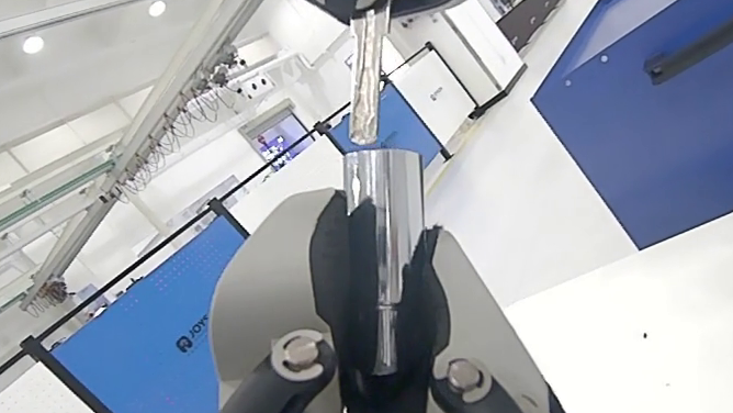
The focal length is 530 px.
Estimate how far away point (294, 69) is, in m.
6.59
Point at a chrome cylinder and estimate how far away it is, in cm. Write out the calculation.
Pixel: (384, 179)
Edge pixels: (384, 148), (384, 374)
Size in pixels = 374 - 148 = 226 px
Real size ≈ 4.9 cm
Depth = focal length × real size / size in pixels = 530 × 4.9 / 226 = 11.5 cm
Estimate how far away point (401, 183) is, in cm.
11.9
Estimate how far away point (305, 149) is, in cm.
433.1
